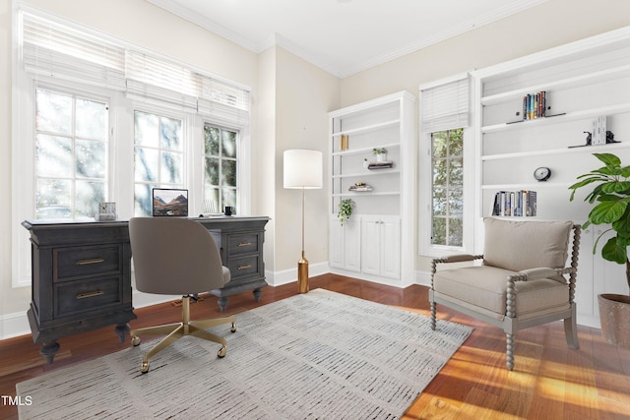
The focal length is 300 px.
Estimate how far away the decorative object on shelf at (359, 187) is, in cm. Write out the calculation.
Edge pixels: (348, 189), (372, 189)
Physical span ≈ 35.3 cm
Span in pixels = 372 − 348 = 24 px
Distance = focal length × physical span / span in pixels = 300 × 35.3 / 24 = 441.2 cm
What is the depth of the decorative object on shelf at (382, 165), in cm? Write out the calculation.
Edge pixels: (367, 166), (393, 164)
Physical span ≈ 35.9 cm
Span in pixels = √((393 − 367)² + (166 − 164)²) = 26 px
Distance = focal length × physical span / span in pixels = 300 × 35.9 / 26 = 414.2 cm
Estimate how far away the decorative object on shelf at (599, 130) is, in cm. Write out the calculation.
Edge pixels: (598, 116), (598, 145)
Physical span ≈ 24.8 cm
Span in pixels = 145 − 116 = 29 px
Distance = focal length × physical span / span in pixels = 300 × 24.8 / 29 = 256.6 cm
